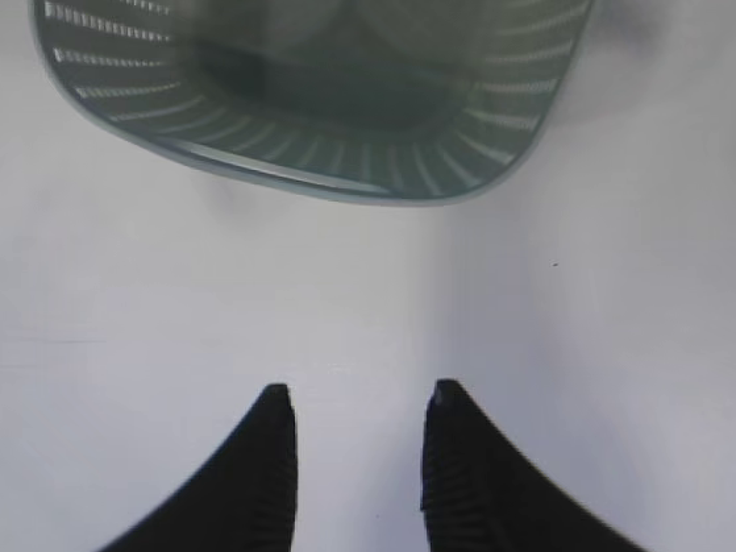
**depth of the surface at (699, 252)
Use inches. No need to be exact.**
around 11 in

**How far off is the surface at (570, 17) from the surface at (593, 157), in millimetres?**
around 89 mm

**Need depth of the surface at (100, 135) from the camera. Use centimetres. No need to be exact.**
around 27 cm

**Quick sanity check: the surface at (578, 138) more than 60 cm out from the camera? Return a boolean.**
false

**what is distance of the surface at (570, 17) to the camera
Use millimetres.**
around 192 mm

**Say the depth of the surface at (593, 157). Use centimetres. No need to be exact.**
around 27 cm

